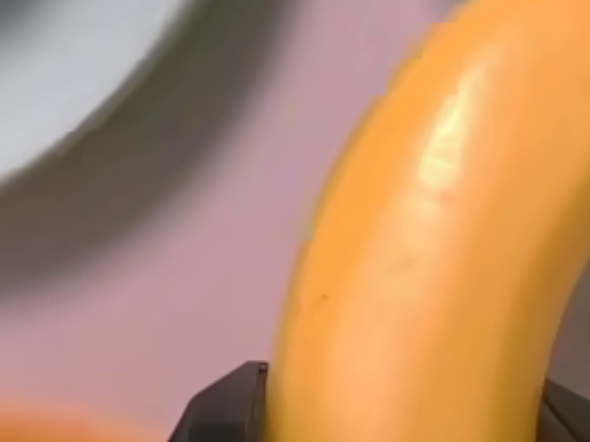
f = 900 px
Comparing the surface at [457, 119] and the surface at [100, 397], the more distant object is the surface at [100, 397].
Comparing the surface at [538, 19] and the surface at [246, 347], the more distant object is the surface at [246, 347].
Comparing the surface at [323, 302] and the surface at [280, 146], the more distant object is the surface at [280, 146].
